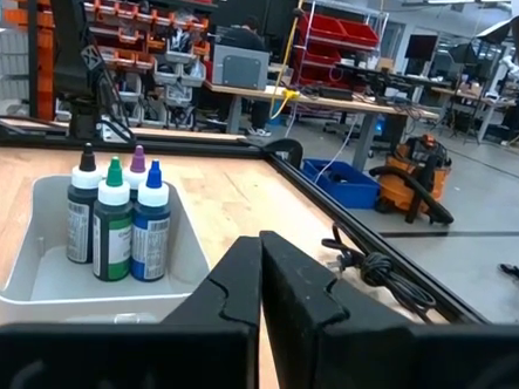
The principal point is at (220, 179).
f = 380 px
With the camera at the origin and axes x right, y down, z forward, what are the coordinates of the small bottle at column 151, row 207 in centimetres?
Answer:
(-6.2, 2.5, 33.6)
